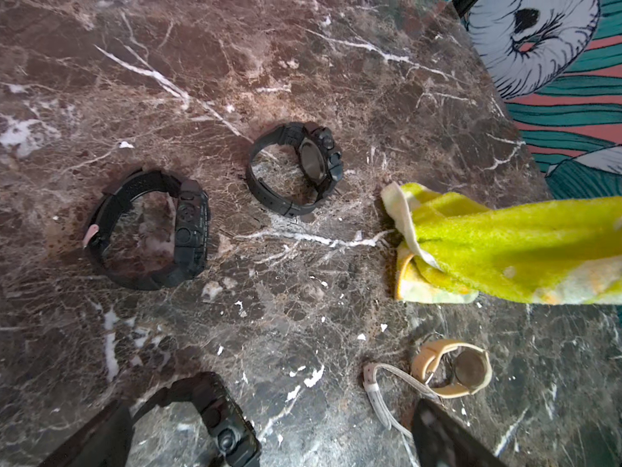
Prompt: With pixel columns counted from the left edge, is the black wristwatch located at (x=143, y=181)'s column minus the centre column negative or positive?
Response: negative

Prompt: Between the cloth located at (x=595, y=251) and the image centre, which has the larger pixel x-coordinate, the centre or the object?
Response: the object

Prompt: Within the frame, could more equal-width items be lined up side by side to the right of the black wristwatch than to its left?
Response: yes

